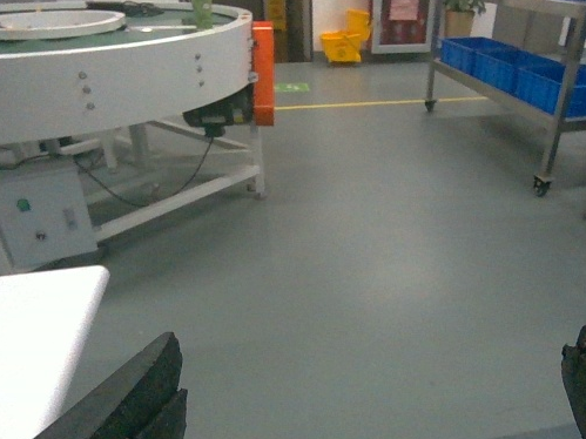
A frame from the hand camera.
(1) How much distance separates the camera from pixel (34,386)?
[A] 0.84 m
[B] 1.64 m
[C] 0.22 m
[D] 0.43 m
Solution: D
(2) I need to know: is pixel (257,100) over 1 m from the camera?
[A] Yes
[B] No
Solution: A
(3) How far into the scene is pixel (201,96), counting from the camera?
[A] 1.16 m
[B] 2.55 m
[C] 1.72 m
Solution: C
